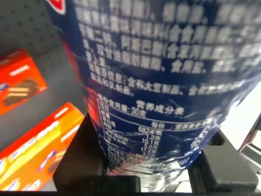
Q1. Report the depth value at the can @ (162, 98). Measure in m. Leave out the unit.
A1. 0.044

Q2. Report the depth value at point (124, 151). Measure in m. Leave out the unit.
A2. 0.069

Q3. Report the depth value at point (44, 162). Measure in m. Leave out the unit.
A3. 0.266

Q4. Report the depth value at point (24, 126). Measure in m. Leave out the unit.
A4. 0.365

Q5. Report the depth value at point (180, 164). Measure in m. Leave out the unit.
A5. 0.075

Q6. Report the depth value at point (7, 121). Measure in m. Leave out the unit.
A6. 0.370

